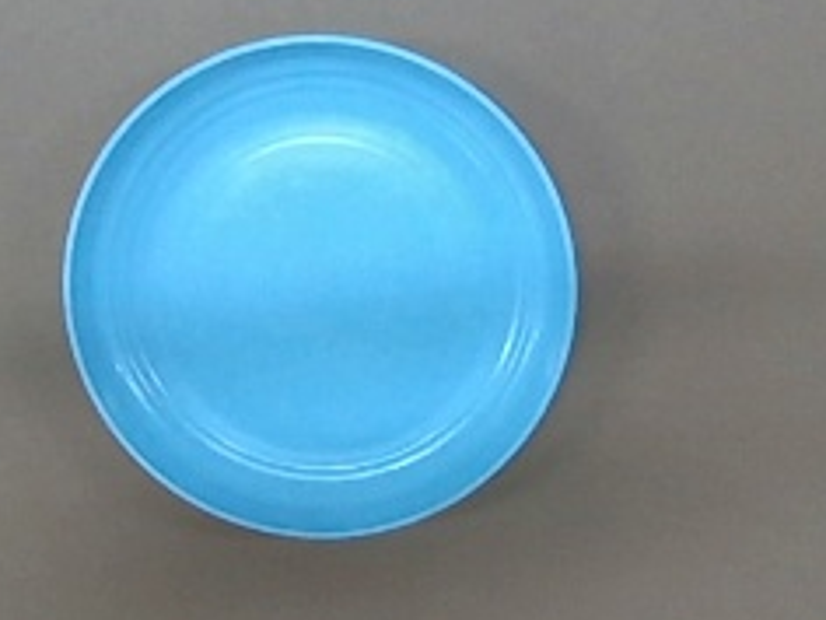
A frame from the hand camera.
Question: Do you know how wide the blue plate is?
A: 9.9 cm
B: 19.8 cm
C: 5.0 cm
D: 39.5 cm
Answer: B

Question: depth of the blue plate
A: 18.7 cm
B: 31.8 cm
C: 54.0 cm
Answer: C

